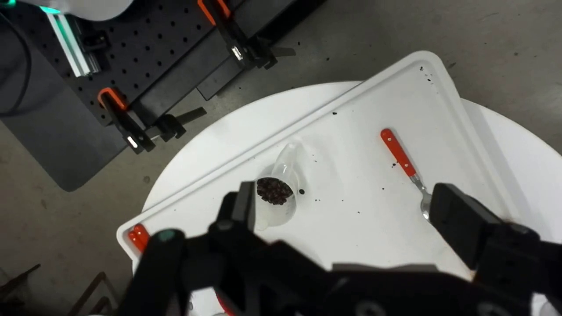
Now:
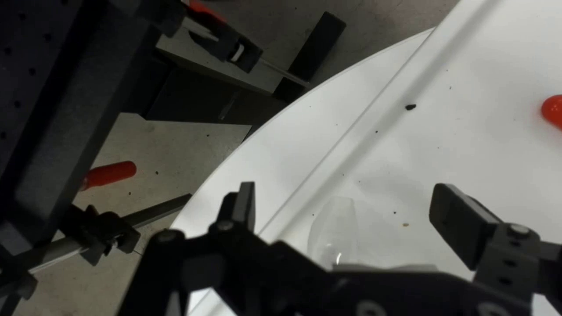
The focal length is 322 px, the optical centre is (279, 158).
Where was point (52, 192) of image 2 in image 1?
[163, 106]
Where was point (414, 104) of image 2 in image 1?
[336, 113]
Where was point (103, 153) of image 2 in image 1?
hidden
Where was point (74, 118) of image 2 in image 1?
[185, 77]
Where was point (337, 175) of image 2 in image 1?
[294, 133]
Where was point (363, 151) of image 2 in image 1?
[309, 126]
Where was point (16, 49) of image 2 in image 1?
[166, 38]
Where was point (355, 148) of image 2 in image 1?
[305, 125]
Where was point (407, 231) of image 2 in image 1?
[315, 164]
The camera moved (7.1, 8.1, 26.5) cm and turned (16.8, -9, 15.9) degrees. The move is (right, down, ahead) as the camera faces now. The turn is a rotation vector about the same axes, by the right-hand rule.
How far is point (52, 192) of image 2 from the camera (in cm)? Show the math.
In image 1: (163, 106)
Lens distortion: small
Without the rotation = (163, 106) rotated by (-16.8, 9, -15.9) degrees = (220, 226)
Disparity in x = 220 - 52 = 168 px
Pixels from centre = 220 - 279 = -59 px
Depth = (focal length * move right - pixels from centre * move ahead) / disparity = (322 * 7.1 - (-59) * 26.5) / 168 = (2286.2 - (-1563.5)) / 168 = 3849.7 / 168 = 22.9 cm
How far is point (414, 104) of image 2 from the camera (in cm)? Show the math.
In image 1: (336, 113)
Lens distortion: small
Without the rotation = (336, 113) rotated by (-16.8, 9, -15.9) degrees = (387, 185)
Disparity in y = 185 - 104 = 81 px
Pixels from centre = 185 - 158 = 27 px
Depth = (focal length * move down - pixels from centre * move ahead) / disparity = (322 * 8.1 - 27 * 26.5) / 81 = (2608.2 - 715.5) / 81 = 1892.7 / 81 = 23.4 cm
